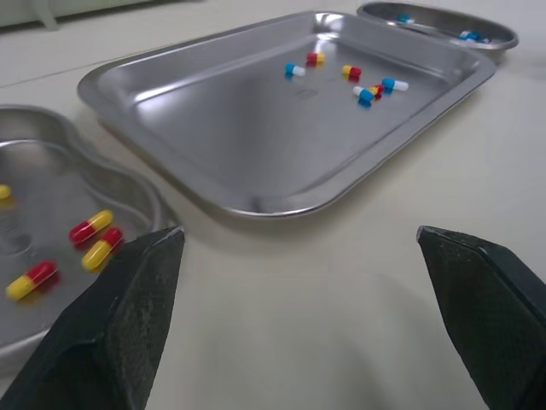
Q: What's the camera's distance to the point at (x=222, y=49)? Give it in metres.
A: 0.320 metres
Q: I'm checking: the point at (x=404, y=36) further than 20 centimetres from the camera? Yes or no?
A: yes
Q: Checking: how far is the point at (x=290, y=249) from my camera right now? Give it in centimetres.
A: 15.8 centimetres
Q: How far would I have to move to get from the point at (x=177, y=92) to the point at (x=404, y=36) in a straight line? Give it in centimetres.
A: 24.2 centimetres
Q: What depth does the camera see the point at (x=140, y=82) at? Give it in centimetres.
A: 27.1 centimetres
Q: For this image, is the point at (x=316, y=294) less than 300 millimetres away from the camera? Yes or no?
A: yes
